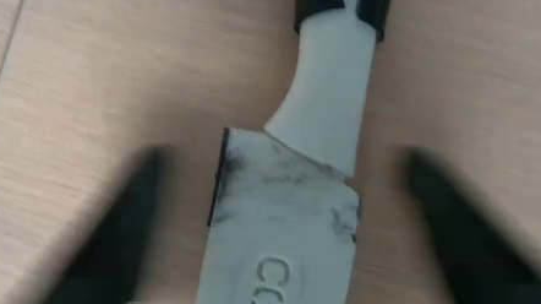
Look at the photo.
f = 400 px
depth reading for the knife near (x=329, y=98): 12 cm
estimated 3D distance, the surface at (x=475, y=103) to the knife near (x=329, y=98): 5 cm
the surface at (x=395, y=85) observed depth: 13 cm
